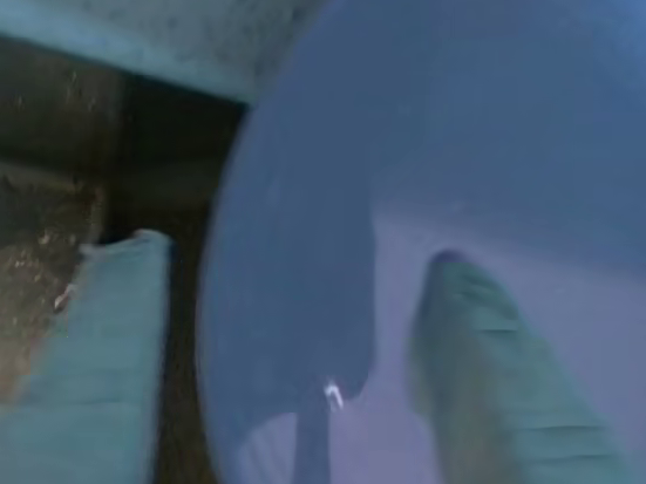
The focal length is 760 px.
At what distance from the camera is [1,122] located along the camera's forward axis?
33.5 cm

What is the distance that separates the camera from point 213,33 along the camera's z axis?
0.169m

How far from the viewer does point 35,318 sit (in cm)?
37.3

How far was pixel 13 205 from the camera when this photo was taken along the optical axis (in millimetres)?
361

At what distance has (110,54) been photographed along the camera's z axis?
15.8 centimetres

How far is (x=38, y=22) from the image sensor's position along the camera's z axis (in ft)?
0.488
